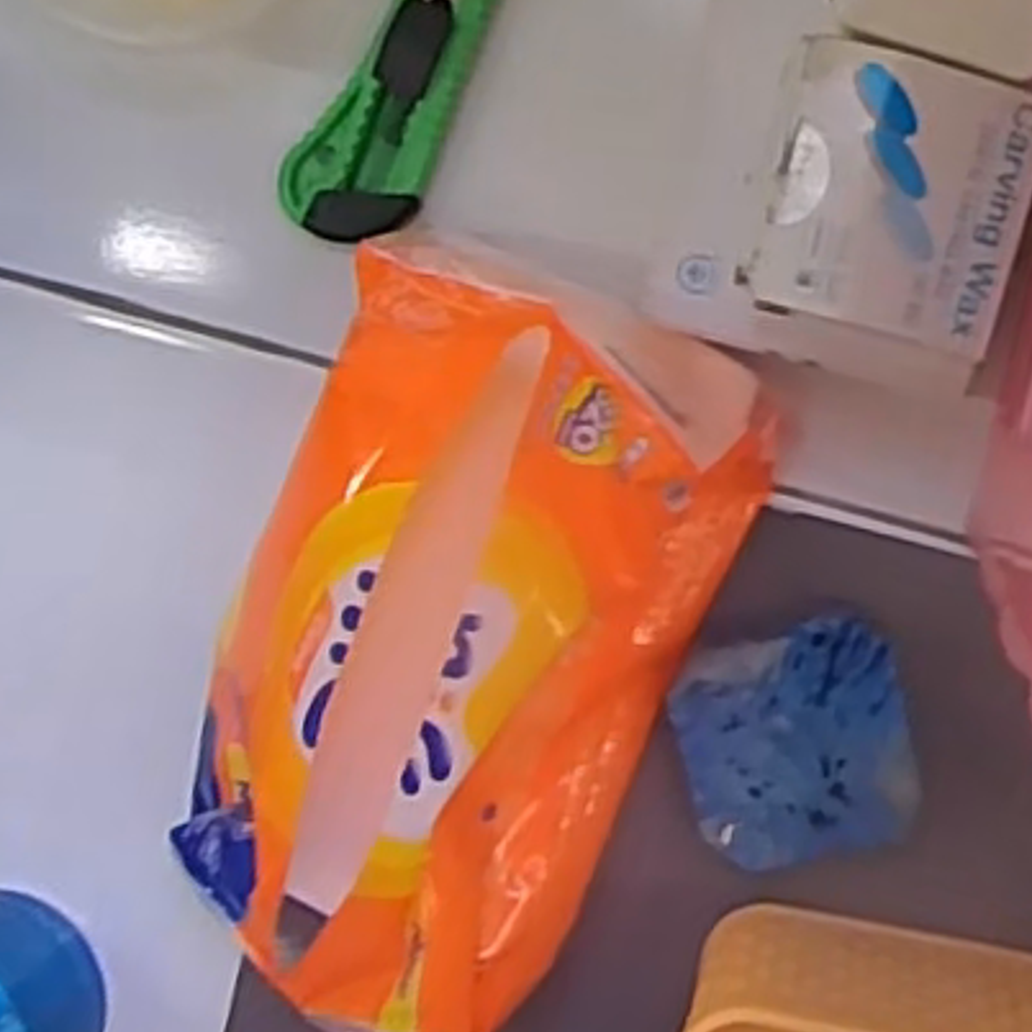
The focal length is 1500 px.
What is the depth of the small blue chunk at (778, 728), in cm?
36.2
